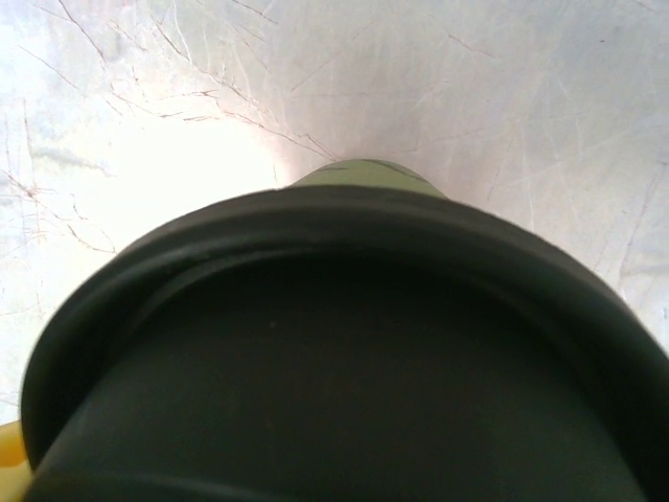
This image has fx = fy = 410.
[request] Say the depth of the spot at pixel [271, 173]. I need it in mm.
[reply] Around 154mm.
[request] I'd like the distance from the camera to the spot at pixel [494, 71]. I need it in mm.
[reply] Around 133mm.
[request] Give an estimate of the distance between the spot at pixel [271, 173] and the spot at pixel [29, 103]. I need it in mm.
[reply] Around 95mm.
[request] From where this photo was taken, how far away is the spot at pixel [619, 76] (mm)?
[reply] Around 130mm.
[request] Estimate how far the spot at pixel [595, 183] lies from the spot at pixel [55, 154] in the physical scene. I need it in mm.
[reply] Around 202mm.
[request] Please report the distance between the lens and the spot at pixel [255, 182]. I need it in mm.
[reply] Around 156mm.
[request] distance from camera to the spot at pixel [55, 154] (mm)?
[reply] Around 160mm.
